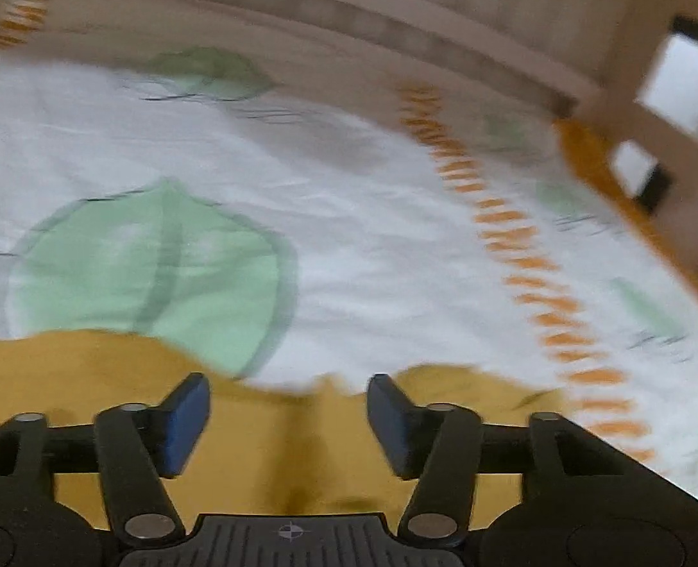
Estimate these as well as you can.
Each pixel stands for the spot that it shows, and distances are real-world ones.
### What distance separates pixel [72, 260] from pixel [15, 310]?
~6.7 centimeters

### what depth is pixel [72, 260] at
~31.5 centimeters

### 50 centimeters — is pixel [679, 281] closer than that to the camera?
no

